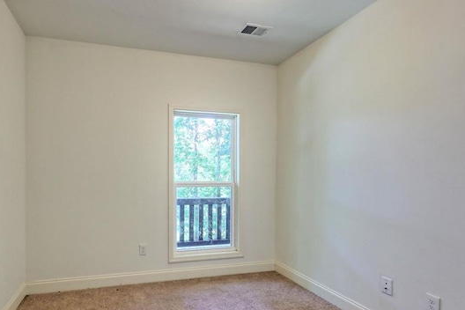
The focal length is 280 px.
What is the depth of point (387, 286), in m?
2.064
